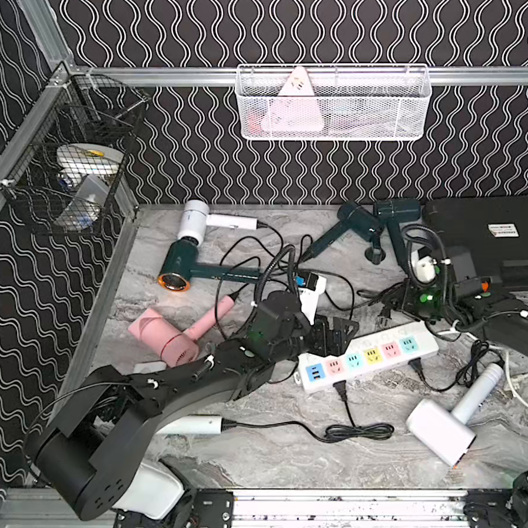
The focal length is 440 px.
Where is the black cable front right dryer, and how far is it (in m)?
(469, 371), 0.923 m
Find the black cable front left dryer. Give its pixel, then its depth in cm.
(356, 429), 83.6 cm
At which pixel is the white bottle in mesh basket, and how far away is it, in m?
(90, 196), 0.810 m
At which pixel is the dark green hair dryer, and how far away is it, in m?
(354, 217), 1.138 m
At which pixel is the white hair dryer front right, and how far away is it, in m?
(443, 431), 0.812 m
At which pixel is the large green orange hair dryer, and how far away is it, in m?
(181, 264), 1.053 m
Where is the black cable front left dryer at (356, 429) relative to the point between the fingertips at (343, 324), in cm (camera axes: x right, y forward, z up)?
2.3, -2.3, -19.8
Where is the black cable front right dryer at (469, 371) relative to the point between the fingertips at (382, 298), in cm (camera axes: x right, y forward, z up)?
18.4, 0.5, -15.5
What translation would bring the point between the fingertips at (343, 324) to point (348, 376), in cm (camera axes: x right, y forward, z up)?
1.4, 4.5, -11.5
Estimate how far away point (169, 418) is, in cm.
50.8
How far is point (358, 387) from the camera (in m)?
0.914
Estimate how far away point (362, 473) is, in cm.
80.8
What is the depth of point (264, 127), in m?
0.915
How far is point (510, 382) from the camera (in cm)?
87.4
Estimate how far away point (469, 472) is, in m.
0.811
